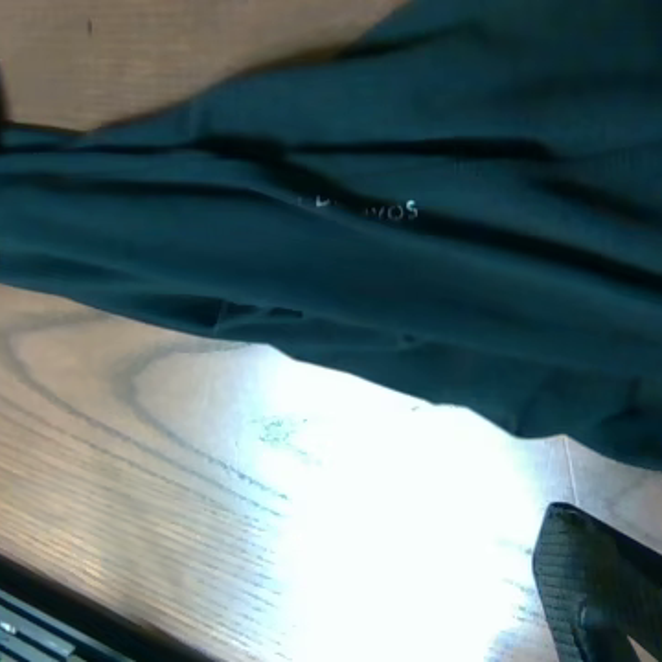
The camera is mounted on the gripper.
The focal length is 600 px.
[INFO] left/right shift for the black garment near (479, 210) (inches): 3.4 right
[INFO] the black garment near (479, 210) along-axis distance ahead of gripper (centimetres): 14.9
